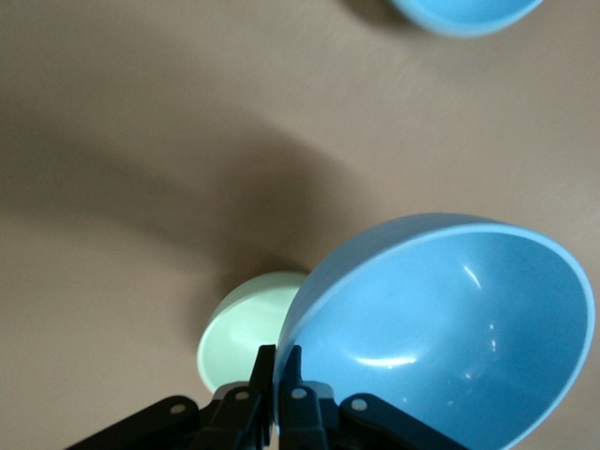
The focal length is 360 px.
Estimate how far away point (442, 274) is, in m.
0.174
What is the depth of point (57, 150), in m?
0.249
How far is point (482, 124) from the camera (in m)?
0.299
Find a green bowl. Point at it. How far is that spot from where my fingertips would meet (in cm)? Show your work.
Where the fingertips would meet: pixel (280, 366), depth ≈ 16.4 cm
Green bowl: pixel (245, 327), depth ≈ 31.5 cm
Ahead = object depth - fingertip depth = 31.5 - 16.4 = 15.1 cm
Right of the fingertips ≈ -4.0 cm
Down from the fingertips ≈ 2.3 cm
Total distance = √(ahead² + right² + down²) = √(15.1² + (-4.0)² + 2.3²) = 15.8 cm
